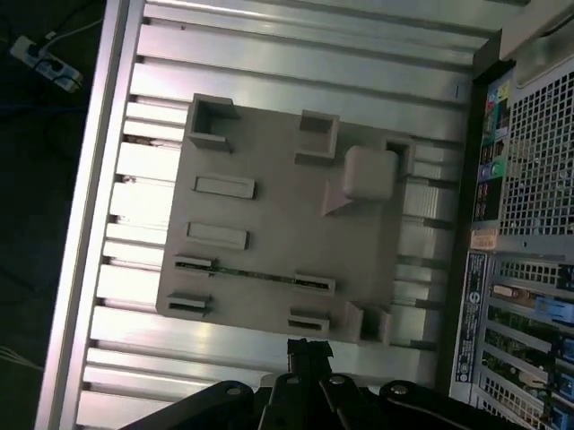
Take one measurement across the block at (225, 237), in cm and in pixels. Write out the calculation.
Actual span ≈ 5.5 cm
Edge pixels: (188, 231), (247, 241)
Span in pixels = √((247 − 188)² + (241 − 231)²) = 60 px
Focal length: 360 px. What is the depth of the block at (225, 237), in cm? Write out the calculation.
Distance = focal length × actual span / span in pixels = 360 × 5.5 / 60 = 33.0 cm
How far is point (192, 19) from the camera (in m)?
0.350
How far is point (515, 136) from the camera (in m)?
0.283
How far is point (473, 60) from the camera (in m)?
0.338
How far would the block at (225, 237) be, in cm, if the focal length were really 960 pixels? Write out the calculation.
Distance = focal length × actual span / span in pixels = 960 × 5.5 / 60 = 88.0 cm
